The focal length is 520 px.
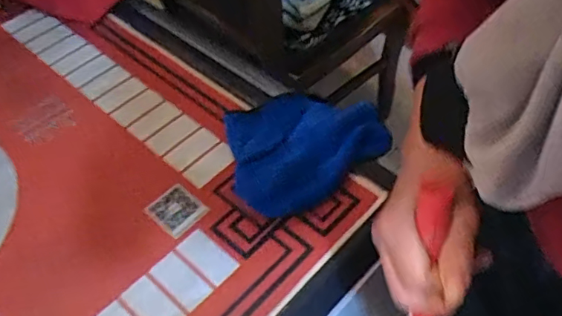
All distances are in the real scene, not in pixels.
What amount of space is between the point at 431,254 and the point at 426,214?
0.030 m

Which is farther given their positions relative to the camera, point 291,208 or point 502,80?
point 291,208

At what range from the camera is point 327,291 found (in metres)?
0.517

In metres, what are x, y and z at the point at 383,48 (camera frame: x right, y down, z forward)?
(0.281, -0.302, 1.436)

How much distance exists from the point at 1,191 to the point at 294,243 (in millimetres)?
355

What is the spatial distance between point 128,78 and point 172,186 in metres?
0.211

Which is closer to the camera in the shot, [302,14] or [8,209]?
[8,209]

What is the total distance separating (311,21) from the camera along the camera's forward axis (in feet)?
3.805

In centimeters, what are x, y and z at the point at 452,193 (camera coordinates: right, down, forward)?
(11.7, 2.4, 35.5)

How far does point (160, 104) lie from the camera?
2.271 ft

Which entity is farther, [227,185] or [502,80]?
[227,185]

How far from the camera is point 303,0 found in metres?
1.115

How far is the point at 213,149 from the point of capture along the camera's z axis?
0.640 m

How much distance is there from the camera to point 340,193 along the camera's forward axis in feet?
1.915

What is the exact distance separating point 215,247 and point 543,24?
0.384 m

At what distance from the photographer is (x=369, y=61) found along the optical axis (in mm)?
1424

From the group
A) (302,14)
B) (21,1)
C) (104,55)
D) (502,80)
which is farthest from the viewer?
(302,14)

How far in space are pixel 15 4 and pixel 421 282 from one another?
0.801 meters

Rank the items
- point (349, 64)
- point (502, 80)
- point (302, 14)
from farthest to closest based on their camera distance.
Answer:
point (349, 64) → point (302, 14) → point (502, 80)

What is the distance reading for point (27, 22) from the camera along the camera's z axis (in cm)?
82.6

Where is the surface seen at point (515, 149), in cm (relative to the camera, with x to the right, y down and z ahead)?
(13.4, -0.5, 29.8)

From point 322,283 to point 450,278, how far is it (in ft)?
0.598

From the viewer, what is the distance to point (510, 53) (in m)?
0.284
